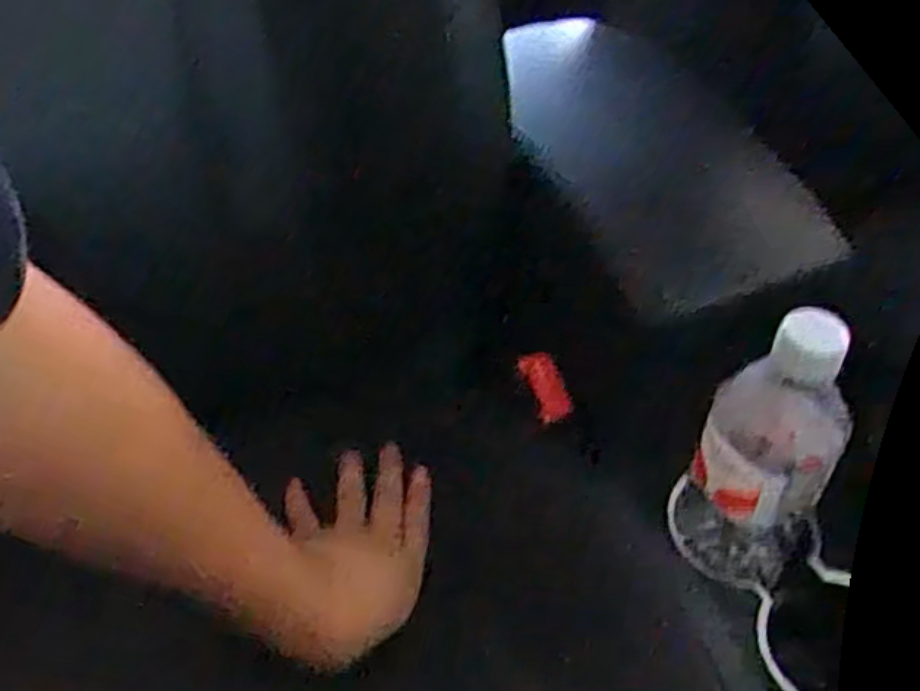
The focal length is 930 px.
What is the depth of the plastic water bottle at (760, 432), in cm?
51.1
